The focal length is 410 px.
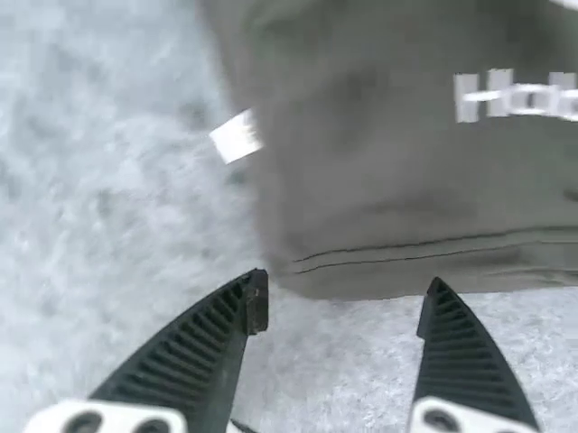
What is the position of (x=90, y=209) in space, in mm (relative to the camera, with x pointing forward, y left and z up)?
(203, 103, 4)

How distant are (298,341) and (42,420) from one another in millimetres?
181

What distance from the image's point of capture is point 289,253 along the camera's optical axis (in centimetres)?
17.8

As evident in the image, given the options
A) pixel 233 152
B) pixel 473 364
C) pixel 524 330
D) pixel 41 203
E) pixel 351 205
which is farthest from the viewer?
pixel 524 330

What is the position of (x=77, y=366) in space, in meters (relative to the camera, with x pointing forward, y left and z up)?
(0.254, 0.137, -0.093)

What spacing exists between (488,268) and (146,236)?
0.541 feet

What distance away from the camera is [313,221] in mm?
174

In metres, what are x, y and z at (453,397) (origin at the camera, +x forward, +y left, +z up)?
(0.082, -0.031, -0.036)

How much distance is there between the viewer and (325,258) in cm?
18.5

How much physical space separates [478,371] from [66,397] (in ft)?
0.905

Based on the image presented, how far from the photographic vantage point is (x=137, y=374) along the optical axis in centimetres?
8.2

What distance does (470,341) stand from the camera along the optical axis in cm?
9.8

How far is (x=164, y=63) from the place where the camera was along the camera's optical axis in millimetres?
170

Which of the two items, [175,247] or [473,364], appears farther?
[175,247]

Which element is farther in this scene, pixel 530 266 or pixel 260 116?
pixel 530 266

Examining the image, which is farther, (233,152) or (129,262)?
(129,262)

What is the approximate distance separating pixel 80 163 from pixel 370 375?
0.199m

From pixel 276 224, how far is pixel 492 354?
0.324 ft

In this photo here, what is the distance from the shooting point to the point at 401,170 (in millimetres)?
169

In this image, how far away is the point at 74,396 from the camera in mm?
267

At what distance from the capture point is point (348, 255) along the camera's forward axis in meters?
0.184

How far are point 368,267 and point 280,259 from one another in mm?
40

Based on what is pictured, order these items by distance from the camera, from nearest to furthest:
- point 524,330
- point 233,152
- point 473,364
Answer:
1. point 473,364
2. point 233,152
3. point 524,330
